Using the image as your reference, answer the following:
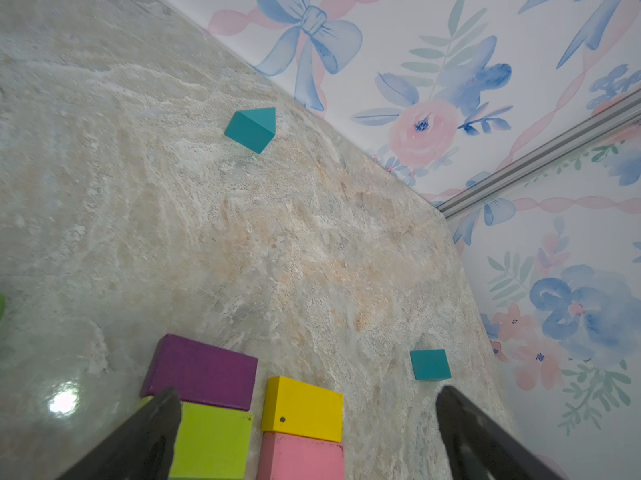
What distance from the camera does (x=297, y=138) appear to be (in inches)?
13.83

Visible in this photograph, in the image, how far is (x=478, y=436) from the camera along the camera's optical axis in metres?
0.07

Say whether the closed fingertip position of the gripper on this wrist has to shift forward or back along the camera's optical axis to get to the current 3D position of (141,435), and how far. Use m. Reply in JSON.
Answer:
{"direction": "back", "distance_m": 0.024}

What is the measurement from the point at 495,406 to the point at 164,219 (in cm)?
50.9

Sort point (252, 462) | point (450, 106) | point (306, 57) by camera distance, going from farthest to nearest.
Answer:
1. point (450, 106)
2. point (306, 57)
3. point (252, 462)

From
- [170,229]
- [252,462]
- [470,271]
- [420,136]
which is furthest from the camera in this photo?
[470,271]

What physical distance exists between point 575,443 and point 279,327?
0.54 metres

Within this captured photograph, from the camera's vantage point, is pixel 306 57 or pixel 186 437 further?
pixel 306 57

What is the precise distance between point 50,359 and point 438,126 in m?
0.57

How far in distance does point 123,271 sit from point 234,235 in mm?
83

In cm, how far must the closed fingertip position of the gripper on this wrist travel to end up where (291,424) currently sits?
10.0

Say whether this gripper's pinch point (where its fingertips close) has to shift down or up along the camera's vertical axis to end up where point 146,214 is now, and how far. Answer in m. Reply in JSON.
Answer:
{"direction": "up", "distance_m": 0.068}

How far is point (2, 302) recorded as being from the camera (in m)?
0.11

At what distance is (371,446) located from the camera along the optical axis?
0.750 feet

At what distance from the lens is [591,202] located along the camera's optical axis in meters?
0.51

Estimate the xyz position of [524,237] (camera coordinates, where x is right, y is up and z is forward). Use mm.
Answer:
(413, 4, 564)

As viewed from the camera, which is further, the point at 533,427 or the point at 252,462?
the point at 533,427

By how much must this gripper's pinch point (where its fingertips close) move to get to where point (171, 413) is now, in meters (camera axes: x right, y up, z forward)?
(-0.045, -0.001, -0.009)

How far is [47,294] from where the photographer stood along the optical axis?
0.424 feet

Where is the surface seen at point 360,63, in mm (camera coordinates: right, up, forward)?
(57, 239, 395)

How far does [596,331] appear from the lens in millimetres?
454

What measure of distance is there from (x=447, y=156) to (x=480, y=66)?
0.551 feet

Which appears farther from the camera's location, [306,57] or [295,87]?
[295,87]

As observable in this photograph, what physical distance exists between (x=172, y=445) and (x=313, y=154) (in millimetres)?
327

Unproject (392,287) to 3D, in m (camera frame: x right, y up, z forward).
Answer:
(0.093, -0.059, 0.358)

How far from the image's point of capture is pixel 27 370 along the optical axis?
0.375ft

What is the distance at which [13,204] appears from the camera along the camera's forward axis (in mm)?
135
